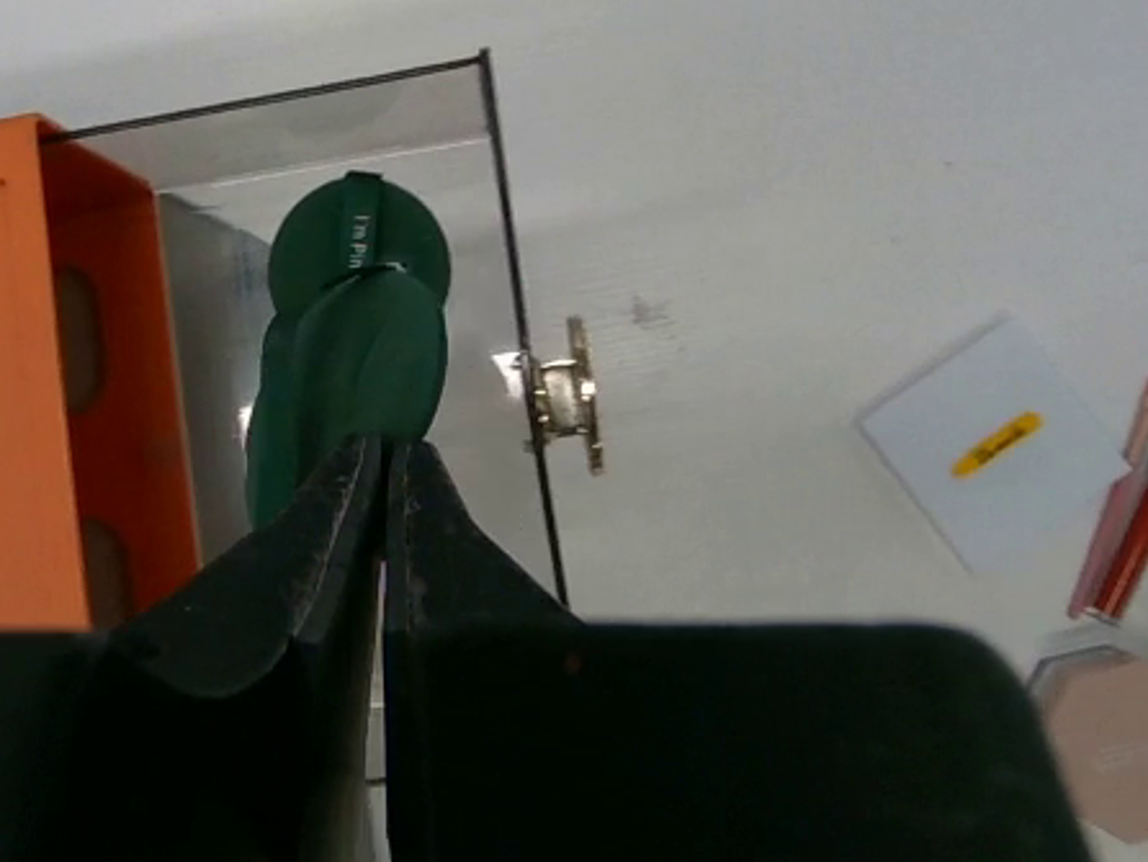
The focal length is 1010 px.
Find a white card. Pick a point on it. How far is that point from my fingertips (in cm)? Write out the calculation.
Where the fingertips would meet: pixel (389, 454), depth ≈ 14.9 cm
White card: pixel (1030, 477), depth ≈ 40.1 cm
Forward = object depth - fingertip depth = 40.1 - 14.9 = 25.2 cm
Right of the fingertips ≈ 24.8 cm
Down from the fingertips ≈ 3.8 cm
Straight-line distance = sqrt(forward^2 + right^2 + down^2) = sqrt(25.2^2 + 24.8^2 + 3.8^2) = 35.6 cm
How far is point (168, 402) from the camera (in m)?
0.295
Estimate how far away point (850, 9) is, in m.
0.436
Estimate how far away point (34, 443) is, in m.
0.226
